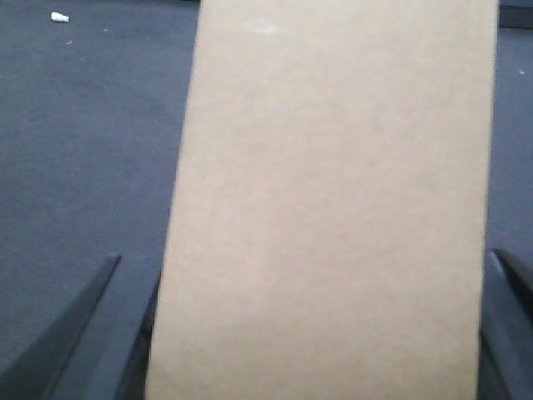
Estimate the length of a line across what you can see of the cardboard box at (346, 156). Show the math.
Physical size: about 4.6 cm
Endpoints: (181, 147), (488, 164)
Size in the image = sqrt((488 - 181)^2 + (164 - 147)^2) = 307 px
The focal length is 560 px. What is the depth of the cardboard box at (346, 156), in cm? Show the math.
Depth = focal length * physical size / size in the image = 560 * 4.6 / 307 = 8.4 cm
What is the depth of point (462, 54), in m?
0.084
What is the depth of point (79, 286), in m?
0.509
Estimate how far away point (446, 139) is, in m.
0.082
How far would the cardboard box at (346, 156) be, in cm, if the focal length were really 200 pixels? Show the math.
Depth = focal length * physical size / size in the image = 200 * 4.6 / 307 = 3.0 cm
